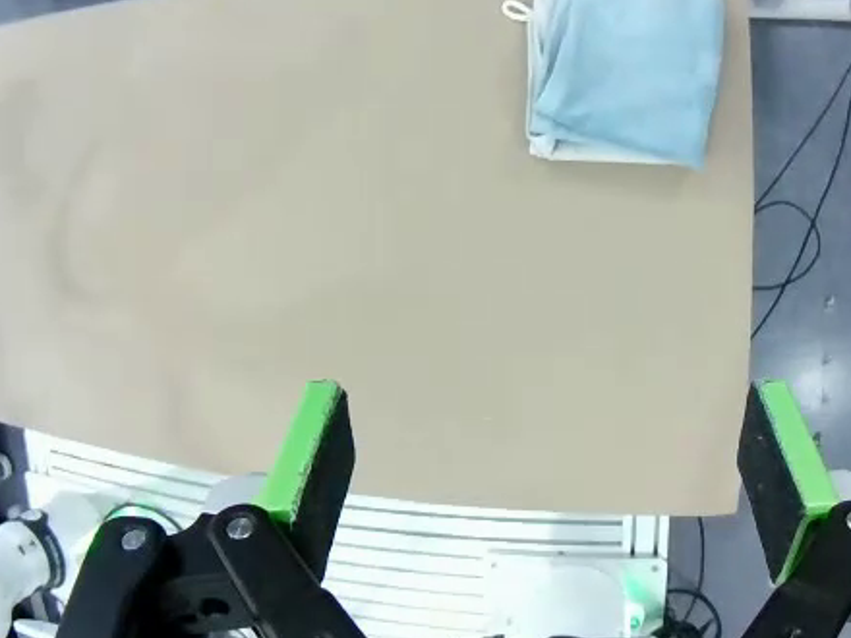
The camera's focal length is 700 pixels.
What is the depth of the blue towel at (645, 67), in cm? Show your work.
Physical size ≈ 18.7 cm
Opposite edges: (540, 48), (717, 81)
Size in the image = sqrt((717 - 540)^2 + (81 - 48)^2) = 180 px
Distance from the camera = focal length * physical size / size in the image = 700 * 18.7 / 180 = 72.7 cm
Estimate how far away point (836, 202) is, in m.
1.550
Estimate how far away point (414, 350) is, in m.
0.738
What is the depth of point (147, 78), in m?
0.790
